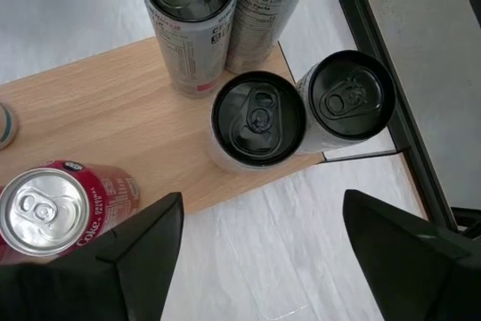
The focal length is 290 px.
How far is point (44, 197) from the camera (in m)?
0.175
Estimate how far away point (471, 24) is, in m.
1.345
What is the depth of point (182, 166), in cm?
30.4
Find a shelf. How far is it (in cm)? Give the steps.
Pixel: (113, 116)
Edges: (135, 177), (151, 38)
Apparent size = √((151 - 135)² + (177 - 38)²) = 140 px
Real size ≈ 15.0 cm
Depth = focal length · real size / apparent size = 290 · 15.0 / 140 = 31.1 cm
